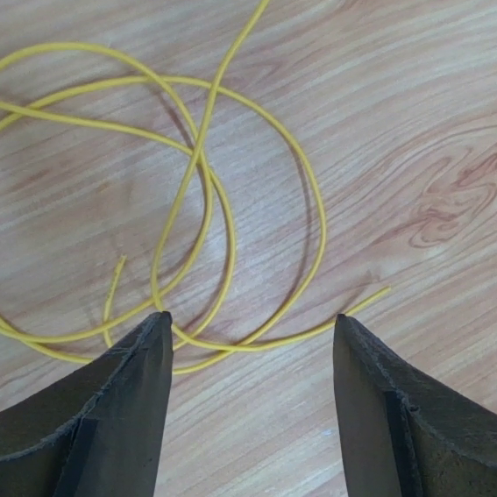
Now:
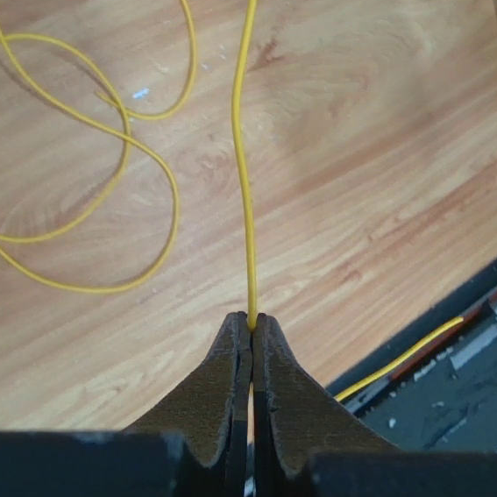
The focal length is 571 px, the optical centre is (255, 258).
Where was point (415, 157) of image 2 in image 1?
out of view
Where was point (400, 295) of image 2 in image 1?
out of view
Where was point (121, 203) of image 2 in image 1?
out of view
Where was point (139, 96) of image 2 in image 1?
out of view
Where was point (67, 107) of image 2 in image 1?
out of view
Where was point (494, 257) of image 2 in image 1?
out of view
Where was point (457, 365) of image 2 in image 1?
out of view
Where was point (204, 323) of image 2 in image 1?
out of view
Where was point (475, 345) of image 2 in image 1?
out of view
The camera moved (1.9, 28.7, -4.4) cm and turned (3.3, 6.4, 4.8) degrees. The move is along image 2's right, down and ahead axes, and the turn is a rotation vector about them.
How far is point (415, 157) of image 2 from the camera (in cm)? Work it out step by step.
Same point in image 1: out of view, so can't triangulate
Depth by eye ≈ 37.4 cm
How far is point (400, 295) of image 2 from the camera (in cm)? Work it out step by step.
Same point in image 1: out of view, so can't triangulate
Depth by eye ≈ 39.0 cm
